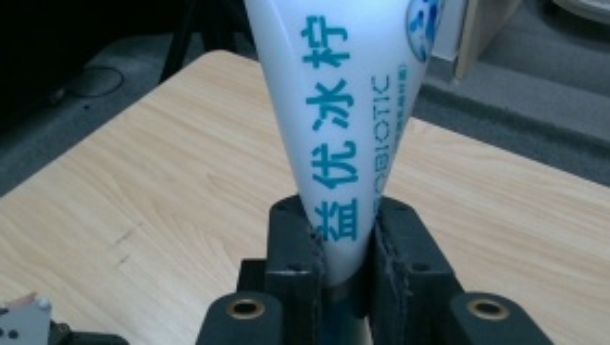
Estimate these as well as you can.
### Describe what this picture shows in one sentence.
A black gripper holds a white tube with teal lettering above a light wood-grain table, with a grey floor in the background.

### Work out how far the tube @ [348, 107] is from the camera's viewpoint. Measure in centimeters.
7.8 cm

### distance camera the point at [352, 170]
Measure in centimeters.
8.3 cm

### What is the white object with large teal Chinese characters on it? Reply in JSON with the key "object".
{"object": "toothpaste tube"}

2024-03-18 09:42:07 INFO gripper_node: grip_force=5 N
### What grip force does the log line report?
5 N

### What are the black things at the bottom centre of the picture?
Gripper jaws

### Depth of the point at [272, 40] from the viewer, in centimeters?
7.6 cm

